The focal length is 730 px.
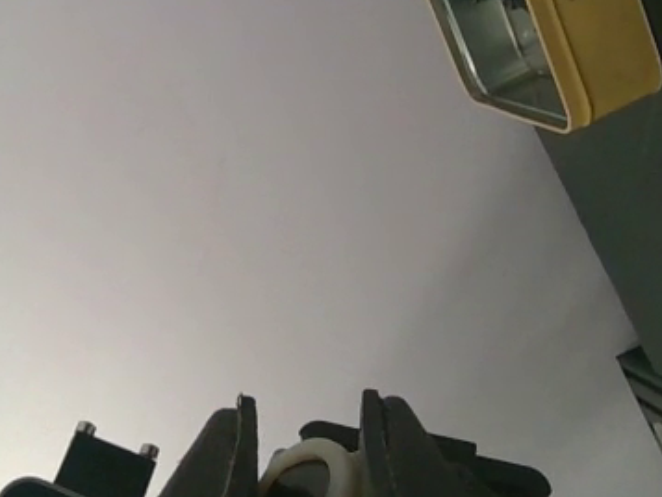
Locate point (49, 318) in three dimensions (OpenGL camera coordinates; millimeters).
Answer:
(-279, -69, -711)

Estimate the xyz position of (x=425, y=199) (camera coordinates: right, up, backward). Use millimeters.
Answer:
(91, 49, -713)

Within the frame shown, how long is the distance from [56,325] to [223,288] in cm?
17.0

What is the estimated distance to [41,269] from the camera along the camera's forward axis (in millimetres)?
707

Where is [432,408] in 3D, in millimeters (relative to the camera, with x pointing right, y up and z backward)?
(98, -155, -731)

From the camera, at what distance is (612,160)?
51.9cm

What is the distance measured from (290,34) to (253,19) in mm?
40

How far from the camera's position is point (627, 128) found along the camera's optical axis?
1.550 feet

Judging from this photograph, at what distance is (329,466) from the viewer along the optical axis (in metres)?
0.088

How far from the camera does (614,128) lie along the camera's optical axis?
0.490 metres

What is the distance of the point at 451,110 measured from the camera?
0.706 metres

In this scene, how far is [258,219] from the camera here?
711 millimetres

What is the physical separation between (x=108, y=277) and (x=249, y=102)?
22.1 centimetres

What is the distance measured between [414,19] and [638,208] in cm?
29.7

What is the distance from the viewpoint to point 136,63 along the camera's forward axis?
0.697m

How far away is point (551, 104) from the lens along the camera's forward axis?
47.0cm

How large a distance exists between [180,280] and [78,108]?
0.199m

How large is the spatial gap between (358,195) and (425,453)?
63.9 centimetres
